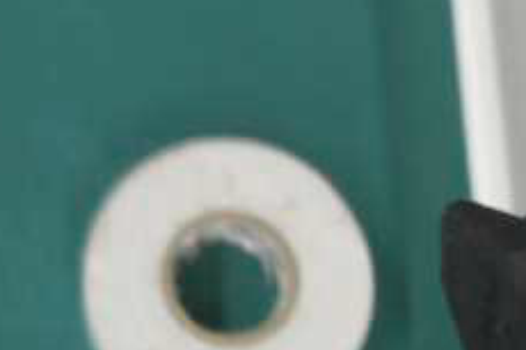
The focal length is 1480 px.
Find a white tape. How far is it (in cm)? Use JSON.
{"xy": [227, 284], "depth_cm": 39.6}
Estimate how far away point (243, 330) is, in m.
0.392
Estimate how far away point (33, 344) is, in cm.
38.6
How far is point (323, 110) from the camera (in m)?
0.412
